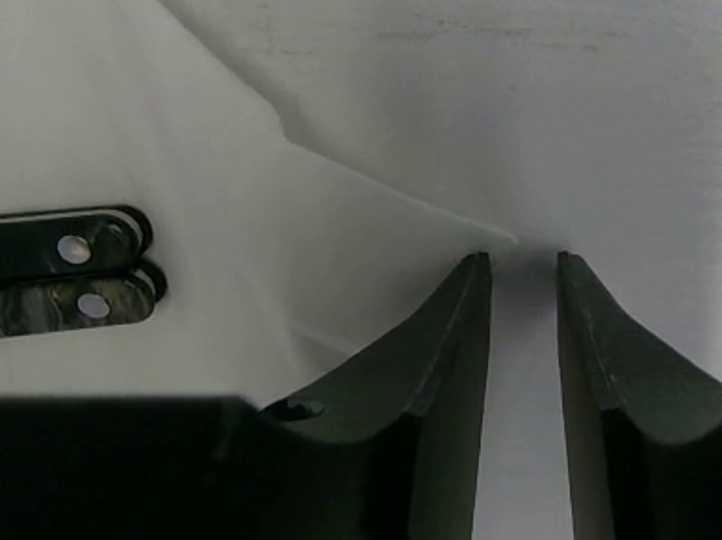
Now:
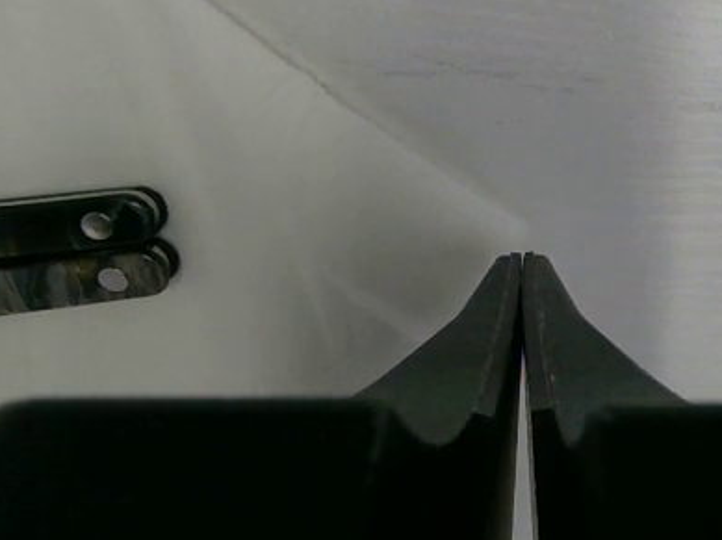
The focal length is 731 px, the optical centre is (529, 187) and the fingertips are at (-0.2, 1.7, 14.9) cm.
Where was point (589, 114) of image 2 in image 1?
[617, 76]
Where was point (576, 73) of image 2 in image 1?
[600, 27]
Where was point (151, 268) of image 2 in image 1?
[133, 294]
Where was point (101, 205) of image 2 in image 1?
[77, 226]
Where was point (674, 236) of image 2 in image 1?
[719, 214]
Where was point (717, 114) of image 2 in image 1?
out of view
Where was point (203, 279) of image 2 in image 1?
[189, 305]
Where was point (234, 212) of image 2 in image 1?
[220, 231]
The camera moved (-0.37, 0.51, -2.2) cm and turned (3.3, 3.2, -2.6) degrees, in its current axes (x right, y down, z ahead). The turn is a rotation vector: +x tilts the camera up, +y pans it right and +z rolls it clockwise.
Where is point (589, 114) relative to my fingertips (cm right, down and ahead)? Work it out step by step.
In image 1: (617, 76)
Lens distortion: small
With the camera's turn undone = (617, 76) rotated by (-3.3, -3.2, 2.6) degrees = (579, 122)
Shift in x = 579 - 589 = -10 px
Pixels from centre = 579 - 529 = 50 px
Depth = (focal length * move right - pixels from centre * move ahead) / shift = (731 * (-0.37) - 50 * (-2.2)) / (-10) = (-270.47 - (-110)) / (-10) = -160.47 / (-10) = 16.0 cm
Right of the camera = (x - centre x) * depth / focal length = (589 - 529) * 16.0 / 731 = 1.3 cm
Down from the camera = (y - centre y) * depth / focal length = (114 - 187) * 16.0 / 731 = -1.6 cm
Offset = (right, down, depth) - fingertips = (1.3, -1.6, 16.0) - (-0.2, 1.7, 14.9) = (1.5, -3.3, 1.1) cm
Would the fingertips close on that exact spot? no
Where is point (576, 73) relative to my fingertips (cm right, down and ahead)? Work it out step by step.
In image 1: (600, 27)
Lens distortion: too large to triangulate
Estimated depth: about 15.6 cm
Right of the camera = (x - centre x) * depth / focal length = (576 - 529) * 15.6 / 731 = 1.0 cm
Down from the camera = (y - centre y) * depth / focal length = (73 - 187) * 15.6 / 731 = -2.4 cm
Offset = (right, down, depth) - fingertips = (1.0, -2.4, 15.6) - (-0.2, 1.7, 14.9) = (1.2, -4.1, 0.7) cm
Would the fingertips close on that exact spot? no
